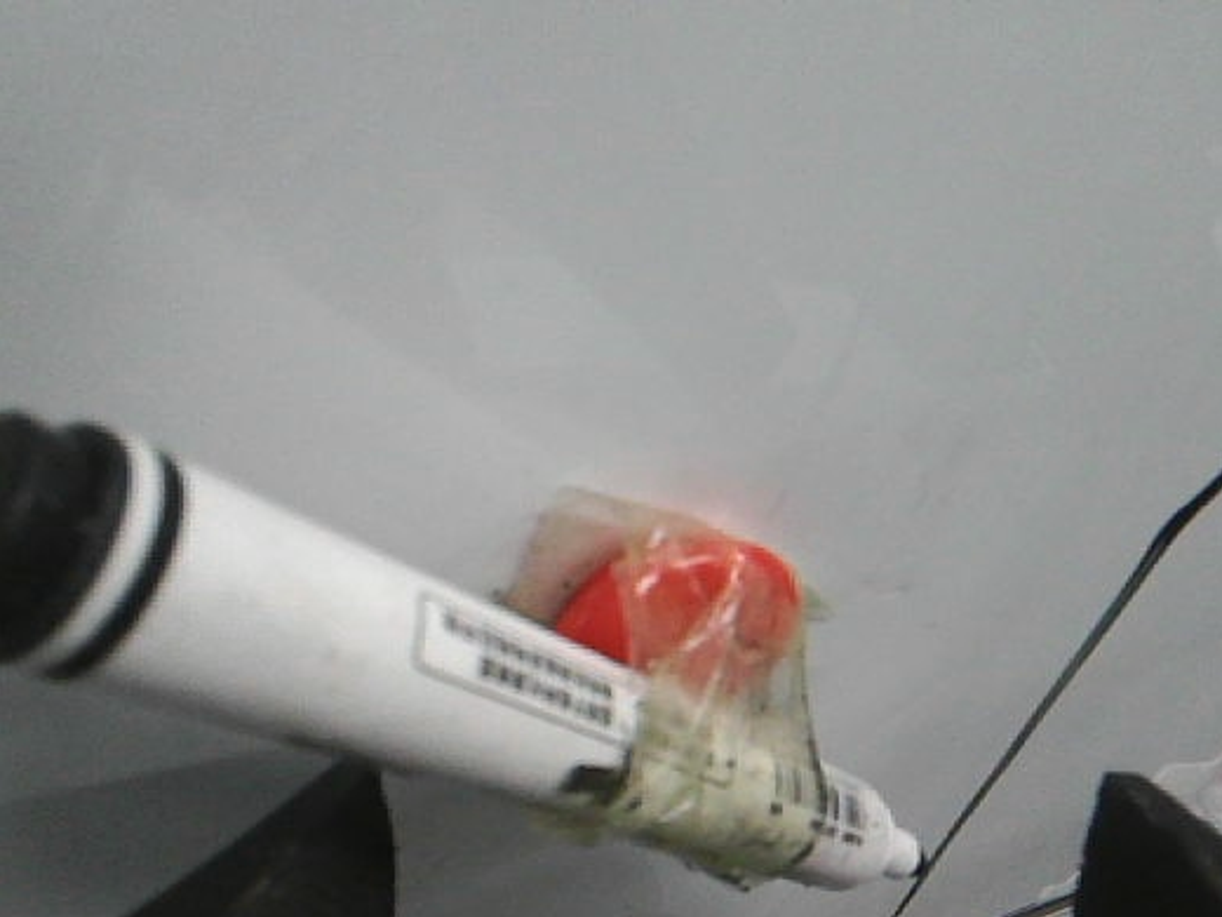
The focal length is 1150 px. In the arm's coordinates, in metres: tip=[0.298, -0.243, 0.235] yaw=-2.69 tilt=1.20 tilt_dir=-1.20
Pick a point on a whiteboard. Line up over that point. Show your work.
Whiteboard: at (920, 295)
Spot straight below the gripper: (742, 848)
Error right in the picture ≈ 0.007 m
Error up in the picture ≈ 0.037 m
Picture right, in the arm's axes = (cos(yaw), sin(yaw)) = (cos(-2.69), sin(-2.69)) = (-0.900, -0.436)
Picture up, in the arm's axes = (-sin(yaw), cos(yaw)) = (0.436, -0.900)
Move = error right * picture right + error up * picture up = 0.007 * (-0.900, -0.436) + 0.037 * (0.436, -0.900) = (0.010, -0.036) m
Target = tip + move = (0.298, -0.243) + (0.010, -0.036) = (0.308, -0.279) m
Distance to move = sqrt(0.010^2 + (-0.036)^2) = 0.037 m
Lined up before the move (within 0.02 m)? 0.037 >= 0.02, so no
